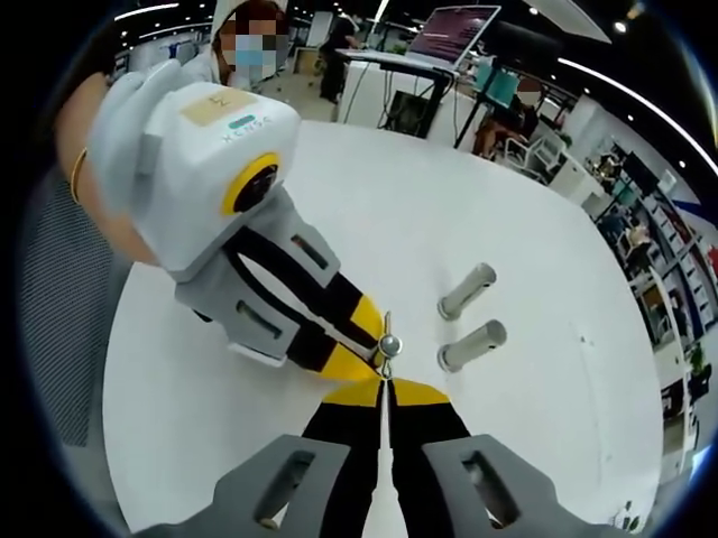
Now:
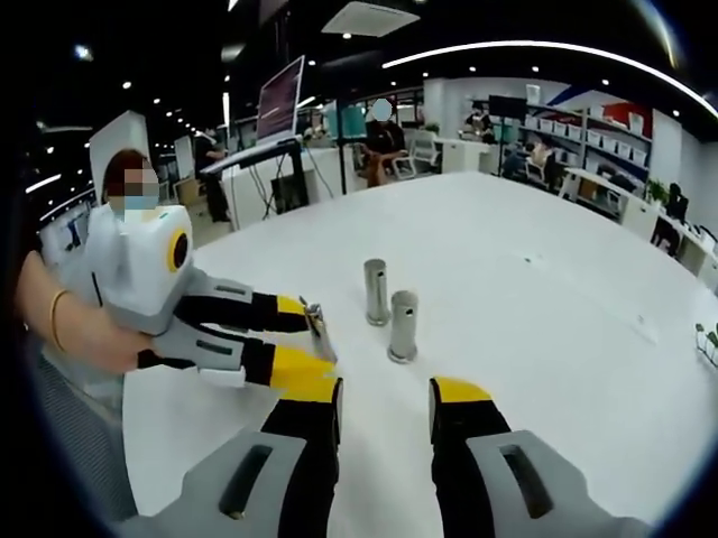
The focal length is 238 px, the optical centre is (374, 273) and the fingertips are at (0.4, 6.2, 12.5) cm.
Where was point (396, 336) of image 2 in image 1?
[460, 350]
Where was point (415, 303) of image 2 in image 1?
[503, 341]
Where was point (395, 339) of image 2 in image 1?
[456, 350]
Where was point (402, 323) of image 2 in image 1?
[477, 347]
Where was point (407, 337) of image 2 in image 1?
[467, 357]
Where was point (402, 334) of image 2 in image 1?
[466, 353]
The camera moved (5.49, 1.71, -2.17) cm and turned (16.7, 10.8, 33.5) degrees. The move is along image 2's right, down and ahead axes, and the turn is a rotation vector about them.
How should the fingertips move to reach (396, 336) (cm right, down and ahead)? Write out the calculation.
Same point in image 1: (460, 350)
Lens distortion: too large to triangulate
Depth by eye: about 18.3 cm
Right of the camera: about 1.8 cm
Down from the camera: about 5.0 cm
From the fingertips = (right, down, depth) - fingertips = (1.8, 5.0, 18.3) - (0.4, 6.2, 12.5) = (1.4, -1.2, 5.8) cm
Between the fingers? no
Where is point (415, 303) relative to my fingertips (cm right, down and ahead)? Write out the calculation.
Same point in image 1: (503, 341)
Lens distortion: too large to triangulate
Depth by eye: about 16.4 cm
Right of the camera = (x - centre x) * depth / focal length = (415 - 374) * 16.4 / 238 = 2.8 cm
Down from the camera = (y - centre y) * depth / focal length = (303 - 273) * 16.4 / 238 = 2.1 cm
From the fingertips = (right, down, depth) - fingertips = (2.8, 2.1, 16.4) - (0.4, 6.2, 12.5) = (2.4, -4.1, 3.9) cm
Between the fingers? no
